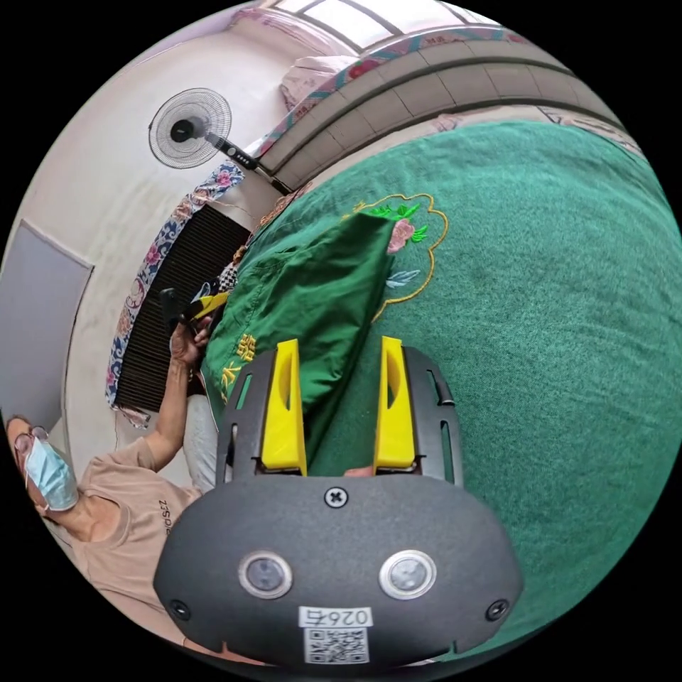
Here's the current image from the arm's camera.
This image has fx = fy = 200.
> Give me the depth of pixel x=354, y=379. Answer in inches.
10.6in
> Say whether pixel x=454, y=362 is located less than 6in from the camera that shot this. Answer yes or no.
no
> Tell me the distance between pixel x=354, y=379 and pixel x=469, y=279. Answer in inches.
7.6in
> From pixel x=274, y=259, how far is pixel x=434, y=210, in inches?
14.6in
> Which is nearer in depth, pixel x=469, y=279 or pixel x=274, y=259?
pixel x=469, y=279
> Which object has the greater depth, pixel x=434, y=210 or pixel x=222, y=388?
pixel x=222, y=388
